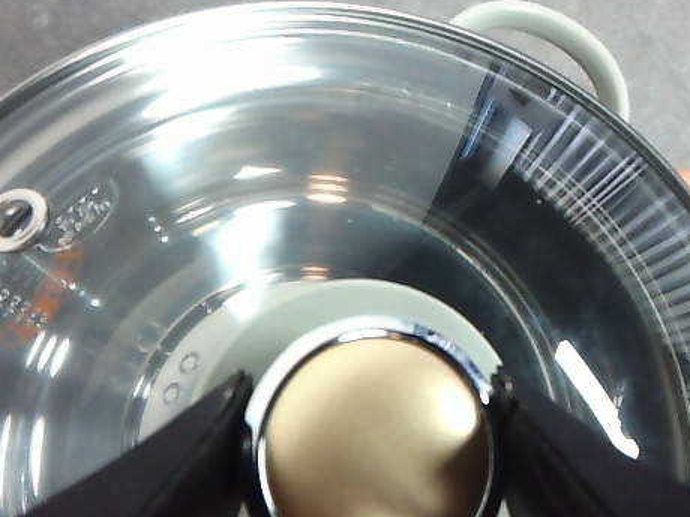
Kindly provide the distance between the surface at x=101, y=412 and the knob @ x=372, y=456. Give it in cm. 11.2 centimeters.
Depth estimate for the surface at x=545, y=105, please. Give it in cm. 19.0 centimeters.
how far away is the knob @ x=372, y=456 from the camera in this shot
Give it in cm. 10.8 centimeters.
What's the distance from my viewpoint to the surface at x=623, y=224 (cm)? 19.1 centimeters.
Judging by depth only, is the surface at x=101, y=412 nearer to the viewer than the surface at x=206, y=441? No.
